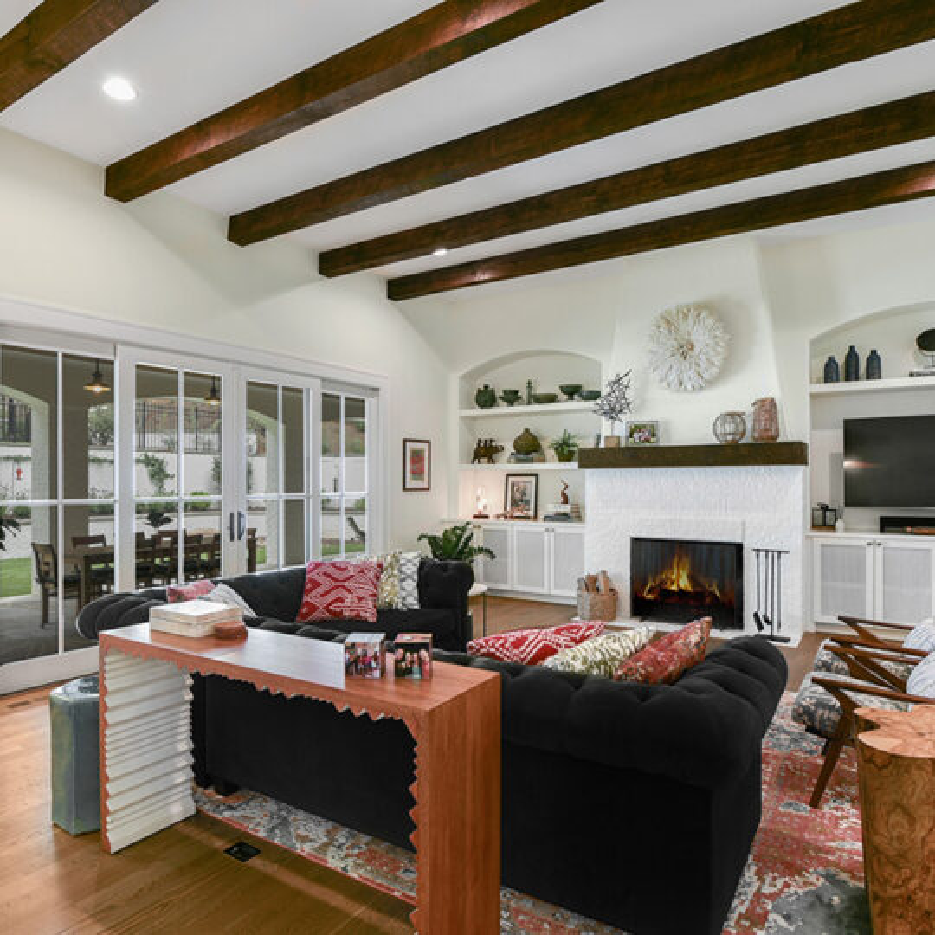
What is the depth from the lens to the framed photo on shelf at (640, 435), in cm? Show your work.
Edge pixels: (626, 434), (659, 434)
Real size parallel to the image plane ≈ 29.2 cm
Apparent size = 659 - 626 = 33 px
Focal length ≈ 660 px
Distance from the camera = focal length × real size / apparent size = 660 × 29.2 / 33 = 584.0 cm
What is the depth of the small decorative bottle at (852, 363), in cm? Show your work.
Edge pixels: (851, 344), (851, 381)
Real size parallel to the image plane ≈ 29.8 cm
Apparent size = 381 - 344 = 37 px
Distance from the camera = focal length × real size / apparent size = 660 × 29.8 / 37 = 531.6 cm
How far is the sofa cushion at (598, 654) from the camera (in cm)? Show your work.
Edge pixels: (554, 670), (651, 628)
Real size parallel to the image plane ≈ 32.4 cm
Apparent size = √((651 - 554)² + (670 - 628)²) = 106 px
Distance from the camera = focal length × real size / apparent size = 660 × 32.4 / 106 = 201.7 cm
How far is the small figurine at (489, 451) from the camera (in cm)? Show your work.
Edge pixels: (473, 451), (503, 451)
Real size parallel to the image plane ≈ 33.5 cm
Apparent size = 503 - 473 = 30 px
Distance from the camera = focal length × real size / apparent size = 660 × 33.5 / 30 = 737.0 cm
